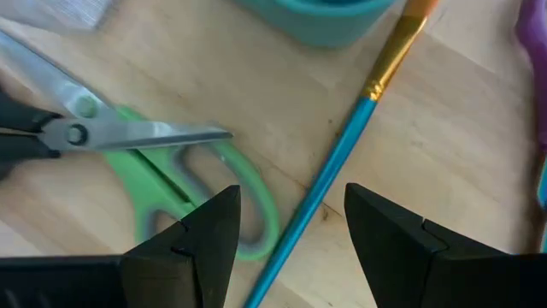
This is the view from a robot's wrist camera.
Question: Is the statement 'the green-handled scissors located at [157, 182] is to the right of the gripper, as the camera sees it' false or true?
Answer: false

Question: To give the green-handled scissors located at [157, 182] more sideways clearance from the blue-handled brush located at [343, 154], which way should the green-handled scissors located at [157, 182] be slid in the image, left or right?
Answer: left

